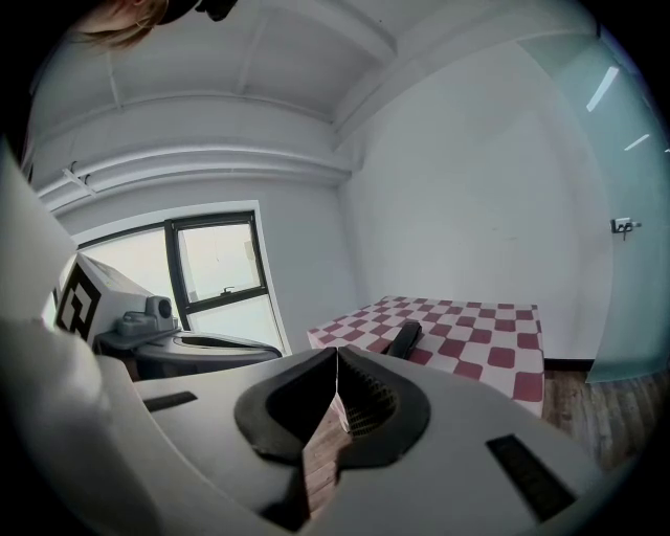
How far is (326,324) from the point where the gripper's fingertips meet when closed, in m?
0.696

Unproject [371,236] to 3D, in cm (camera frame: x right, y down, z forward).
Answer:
(37.3, -34.8, 168.2)

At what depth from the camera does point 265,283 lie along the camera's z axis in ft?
5.388

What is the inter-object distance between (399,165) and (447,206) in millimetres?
581

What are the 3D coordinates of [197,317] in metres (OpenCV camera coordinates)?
(-1.380, 0.493, 1.231)

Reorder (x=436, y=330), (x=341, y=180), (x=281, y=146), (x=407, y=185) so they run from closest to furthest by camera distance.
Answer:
(x=436, y=330) < (x=281, y=146) < (x=407, y=185) < (x=341, y=180)

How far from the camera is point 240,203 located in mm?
1337

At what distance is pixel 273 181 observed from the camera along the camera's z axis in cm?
147.6

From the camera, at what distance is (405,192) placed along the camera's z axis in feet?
4.159

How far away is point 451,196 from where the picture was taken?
98.1cm

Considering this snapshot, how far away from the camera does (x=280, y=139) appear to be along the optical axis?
1423 mm

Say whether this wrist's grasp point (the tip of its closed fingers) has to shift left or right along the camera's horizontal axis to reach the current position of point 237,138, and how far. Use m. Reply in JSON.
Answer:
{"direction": "left", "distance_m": 0.734}

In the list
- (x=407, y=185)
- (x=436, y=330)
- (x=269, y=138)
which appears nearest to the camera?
(x=436, y=330)

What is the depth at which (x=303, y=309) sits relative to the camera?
1.594m

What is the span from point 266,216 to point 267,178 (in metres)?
0.407

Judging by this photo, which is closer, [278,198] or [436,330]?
[436,330]

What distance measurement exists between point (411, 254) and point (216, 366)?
149.6 cm

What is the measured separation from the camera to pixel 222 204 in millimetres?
1236

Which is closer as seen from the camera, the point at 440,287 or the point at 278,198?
the point at 440,287

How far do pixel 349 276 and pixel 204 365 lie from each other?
190.8 cm

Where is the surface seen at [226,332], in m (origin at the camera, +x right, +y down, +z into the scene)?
(-1.149, 0.673, 1.392)

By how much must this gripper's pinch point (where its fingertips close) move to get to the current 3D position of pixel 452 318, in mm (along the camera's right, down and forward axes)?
(454, 143, 410)

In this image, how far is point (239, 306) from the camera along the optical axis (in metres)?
1.498

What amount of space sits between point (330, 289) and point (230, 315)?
3.673 feet

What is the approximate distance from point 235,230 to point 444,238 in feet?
6.545

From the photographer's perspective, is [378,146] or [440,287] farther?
[378,146]

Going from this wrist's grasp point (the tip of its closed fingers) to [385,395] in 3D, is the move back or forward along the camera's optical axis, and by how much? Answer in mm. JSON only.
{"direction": "back", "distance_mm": 52}
